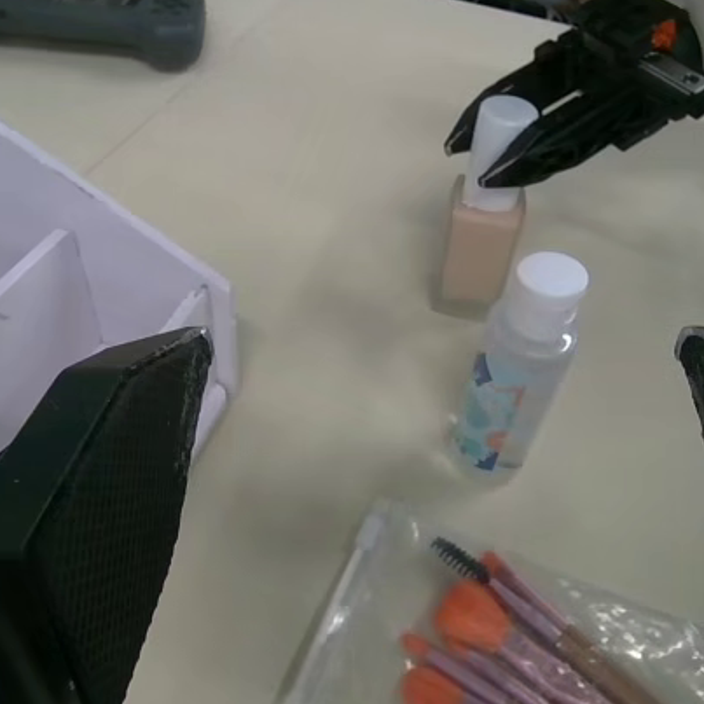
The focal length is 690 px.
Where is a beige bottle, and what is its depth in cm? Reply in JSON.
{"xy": [484, 215], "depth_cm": 31.2}
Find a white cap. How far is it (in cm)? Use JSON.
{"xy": [547, 285], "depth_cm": 22.4}
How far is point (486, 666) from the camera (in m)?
0.226
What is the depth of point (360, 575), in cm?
24.8
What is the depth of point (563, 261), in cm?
23.0
